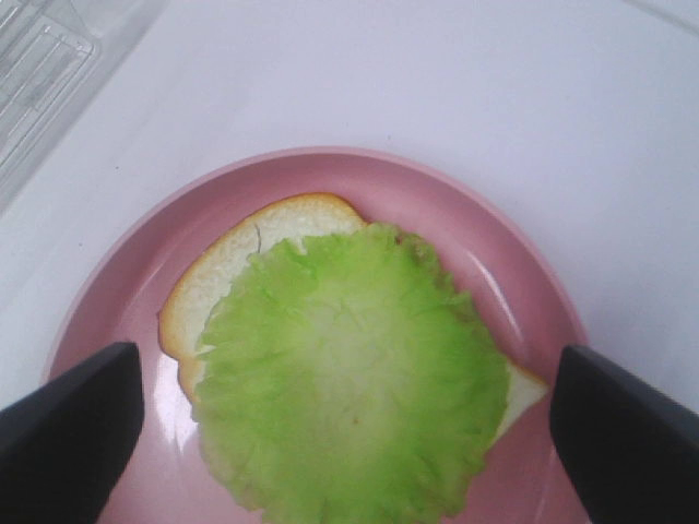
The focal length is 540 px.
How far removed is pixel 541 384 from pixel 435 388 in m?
0.041

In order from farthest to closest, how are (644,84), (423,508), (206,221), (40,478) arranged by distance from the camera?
(644,84)
(206,221)
(423,508)
(40,478)

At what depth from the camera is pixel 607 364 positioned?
0.110m

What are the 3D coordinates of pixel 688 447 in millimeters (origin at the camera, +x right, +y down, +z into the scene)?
(49, 30, 80)

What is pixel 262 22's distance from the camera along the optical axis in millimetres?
274

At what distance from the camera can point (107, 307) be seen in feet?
0.724

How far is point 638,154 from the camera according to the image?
252mm

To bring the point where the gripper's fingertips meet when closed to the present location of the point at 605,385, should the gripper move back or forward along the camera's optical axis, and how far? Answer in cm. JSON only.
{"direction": "back", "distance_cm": 1.9}

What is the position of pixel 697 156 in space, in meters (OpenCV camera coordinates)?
(0.158, -0.039, 0.251)

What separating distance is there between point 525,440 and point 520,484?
0.016 m

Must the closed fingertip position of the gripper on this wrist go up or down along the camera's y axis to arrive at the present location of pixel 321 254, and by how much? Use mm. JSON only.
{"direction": "up", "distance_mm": 26}

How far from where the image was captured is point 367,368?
0.675 ft

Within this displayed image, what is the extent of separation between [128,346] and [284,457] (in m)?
0.105

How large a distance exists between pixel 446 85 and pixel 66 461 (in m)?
0.225

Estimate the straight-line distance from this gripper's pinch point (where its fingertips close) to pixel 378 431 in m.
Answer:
0.089

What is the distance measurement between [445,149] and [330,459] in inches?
5.68

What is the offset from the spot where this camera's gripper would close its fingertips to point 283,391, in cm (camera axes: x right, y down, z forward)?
(-2.5, 2.5, 8.4)

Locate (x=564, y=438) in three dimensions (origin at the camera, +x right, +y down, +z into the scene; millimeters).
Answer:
(45, 41, 116)

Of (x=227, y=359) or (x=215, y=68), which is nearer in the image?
(x=227, y=359)

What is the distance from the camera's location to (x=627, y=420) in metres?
0.094

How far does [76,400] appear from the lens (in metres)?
0.092

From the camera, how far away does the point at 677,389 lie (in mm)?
228

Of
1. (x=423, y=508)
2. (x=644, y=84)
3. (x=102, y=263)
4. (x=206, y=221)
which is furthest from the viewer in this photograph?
(x=644, y=84)

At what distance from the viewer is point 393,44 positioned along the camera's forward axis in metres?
0.269

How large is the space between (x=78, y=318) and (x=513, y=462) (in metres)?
0.178

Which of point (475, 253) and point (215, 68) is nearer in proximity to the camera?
point (475, 253)

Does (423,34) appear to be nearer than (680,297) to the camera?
No
